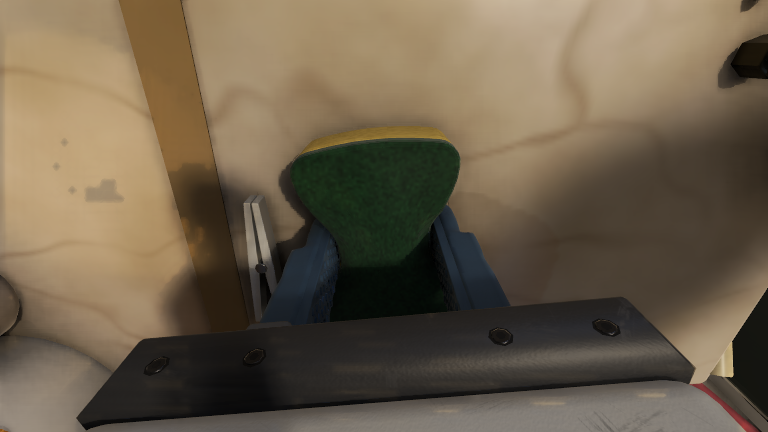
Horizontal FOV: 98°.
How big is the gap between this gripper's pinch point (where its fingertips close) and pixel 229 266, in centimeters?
8.7

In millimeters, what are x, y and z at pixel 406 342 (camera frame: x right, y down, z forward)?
(5, 26, 69)

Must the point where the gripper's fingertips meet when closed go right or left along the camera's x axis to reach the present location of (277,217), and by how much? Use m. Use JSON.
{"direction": "left", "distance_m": 0.053}

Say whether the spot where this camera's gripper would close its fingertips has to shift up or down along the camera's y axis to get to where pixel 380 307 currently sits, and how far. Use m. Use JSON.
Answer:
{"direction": "down", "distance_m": 0.036}

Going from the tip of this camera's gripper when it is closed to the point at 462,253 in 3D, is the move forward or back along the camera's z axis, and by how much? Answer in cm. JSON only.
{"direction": "back", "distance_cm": 4.6}

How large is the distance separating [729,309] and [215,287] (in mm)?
299

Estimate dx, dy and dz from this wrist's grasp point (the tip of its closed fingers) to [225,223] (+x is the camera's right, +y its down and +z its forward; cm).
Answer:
(-7.9, -0.2, 0.5)

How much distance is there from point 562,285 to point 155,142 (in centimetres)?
22.2

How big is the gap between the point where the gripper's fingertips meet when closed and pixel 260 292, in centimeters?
7.5

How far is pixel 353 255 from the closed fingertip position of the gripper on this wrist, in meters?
0.027

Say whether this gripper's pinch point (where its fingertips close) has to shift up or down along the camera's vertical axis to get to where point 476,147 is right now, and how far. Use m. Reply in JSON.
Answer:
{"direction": "up", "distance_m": 0.037}

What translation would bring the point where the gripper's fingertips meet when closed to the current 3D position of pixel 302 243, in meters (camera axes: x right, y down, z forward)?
(-0.042, 0.008, 0.013)

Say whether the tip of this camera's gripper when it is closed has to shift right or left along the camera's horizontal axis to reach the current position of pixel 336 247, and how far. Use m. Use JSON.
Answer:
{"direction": "left", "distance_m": 0.021}

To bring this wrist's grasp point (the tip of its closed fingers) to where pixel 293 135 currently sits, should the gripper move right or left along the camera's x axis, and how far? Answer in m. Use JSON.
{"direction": "left", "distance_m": 0.040}

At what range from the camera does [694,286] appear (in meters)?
0.193

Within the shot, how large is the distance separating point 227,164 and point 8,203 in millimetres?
116

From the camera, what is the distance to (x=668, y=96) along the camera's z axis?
146mm

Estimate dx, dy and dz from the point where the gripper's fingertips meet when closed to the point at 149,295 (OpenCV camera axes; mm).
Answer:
(-135, 40, 31)

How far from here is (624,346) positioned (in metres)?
0.063

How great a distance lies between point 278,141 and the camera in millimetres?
152
